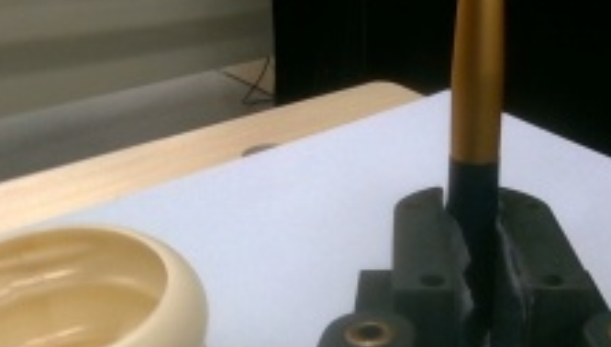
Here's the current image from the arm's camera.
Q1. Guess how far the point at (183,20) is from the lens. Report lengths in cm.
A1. roughly 175.4 cm

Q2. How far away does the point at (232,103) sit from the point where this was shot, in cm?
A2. roughly 214.3 cm

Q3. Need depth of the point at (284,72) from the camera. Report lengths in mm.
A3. roughly 1518 mm

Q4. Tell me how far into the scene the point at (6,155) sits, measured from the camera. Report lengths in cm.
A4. roughly 167.2 cm

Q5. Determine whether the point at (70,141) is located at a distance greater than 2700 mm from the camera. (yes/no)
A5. no

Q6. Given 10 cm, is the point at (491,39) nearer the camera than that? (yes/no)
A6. yes

